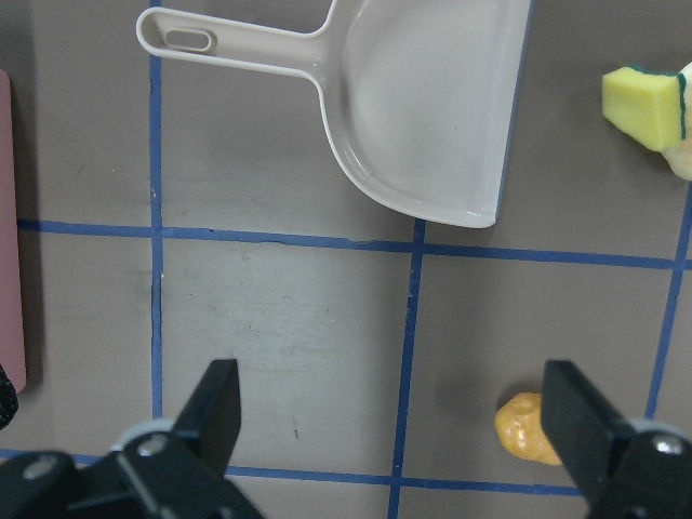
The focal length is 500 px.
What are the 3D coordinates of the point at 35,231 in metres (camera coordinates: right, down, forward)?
(-0.282, -0.023, 0.445)

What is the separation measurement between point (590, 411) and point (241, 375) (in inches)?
15.42

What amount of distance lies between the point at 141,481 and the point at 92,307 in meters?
0.413

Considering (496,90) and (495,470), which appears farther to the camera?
(495,470)

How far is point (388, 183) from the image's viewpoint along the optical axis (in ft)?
1.454

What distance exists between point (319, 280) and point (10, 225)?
0.276 metres

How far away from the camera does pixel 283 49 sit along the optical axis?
42.0cm

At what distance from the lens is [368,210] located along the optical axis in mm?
451

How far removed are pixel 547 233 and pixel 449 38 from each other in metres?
0.192

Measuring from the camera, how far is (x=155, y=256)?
0.449 metres

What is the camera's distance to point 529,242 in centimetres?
45.6

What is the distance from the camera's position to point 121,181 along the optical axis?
1.442 ft

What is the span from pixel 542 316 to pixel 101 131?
16.89 inches

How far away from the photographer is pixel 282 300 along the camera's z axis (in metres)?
0.458

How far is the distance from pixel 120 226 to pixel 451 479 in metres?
0.388

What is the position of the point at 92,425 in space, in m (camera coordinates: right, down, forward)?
(-0.240, 0.156, 0.464)

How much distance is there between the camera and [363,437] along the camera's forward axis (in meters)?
0.475

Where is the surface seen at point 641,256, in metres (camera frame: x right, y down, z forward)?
(0.268, -0.001, 0.460)

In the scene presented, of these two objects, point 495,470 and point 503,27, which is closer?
point 503,27

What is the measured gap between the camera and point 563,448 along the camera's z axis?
0.128m

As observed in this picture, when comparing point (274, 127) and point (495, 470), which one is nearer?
point (274, 127)
